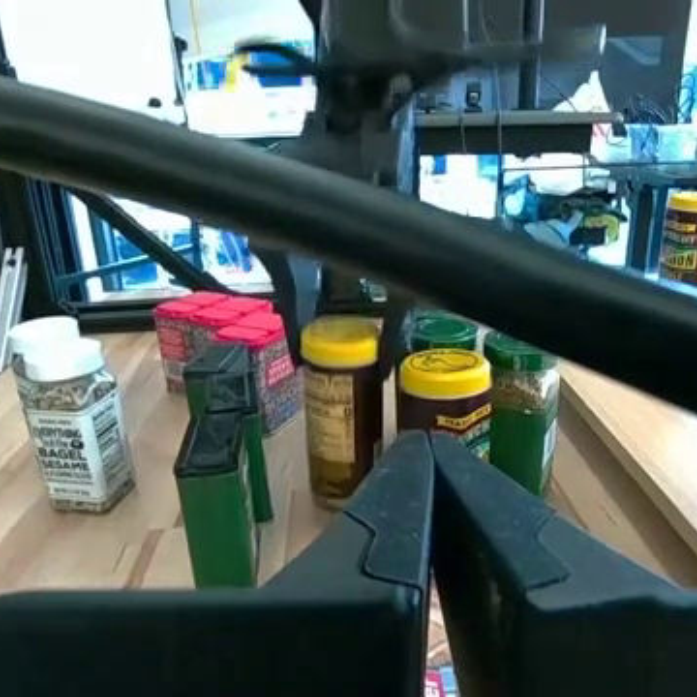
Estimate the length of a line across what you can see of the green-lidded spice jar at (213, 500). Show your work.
Actual span ≈ 2.4 cm
Edges: (180, 505), (247, 497)
Span in the image = √((247 − 180)² + (505 − 497)²) = 67 px
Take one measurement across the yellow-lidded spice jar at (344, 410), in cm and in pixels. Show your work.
Actual span ≈ 4.4 cm
Edges: (307, 413), (382, 409)
Span in the image = √((382 − 307)² + (413 − 409)²) = 75 px
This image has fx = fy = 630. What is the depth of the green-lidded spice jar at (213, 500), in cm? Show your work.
Distance from the camera = focal length × actual span / span in the image = 630 × 2.4 / 67 = 22.6 cm
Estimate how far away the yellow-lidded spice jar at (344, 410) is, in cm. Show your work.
Distance from the camera = focal length × actual span / span in the image = 630 × 4.4 / 75 = 37.0 cm
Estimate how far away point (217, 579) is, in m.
0.233
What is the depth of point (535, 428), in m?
0.354
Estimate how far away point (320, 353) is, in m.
0.353
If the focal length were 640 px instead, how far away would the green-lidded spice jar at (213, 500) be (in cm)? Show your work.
Distance from the camera = focal length × actual span / span in the image = 640 × 2.4 / 67 = 22.9 cm
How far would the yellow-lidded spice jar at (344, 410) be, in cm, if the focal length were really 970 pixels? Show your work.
Distance from the camera = focal length × actual span / span in the image = 970 × 4.4 / 75 = 56.9 cm
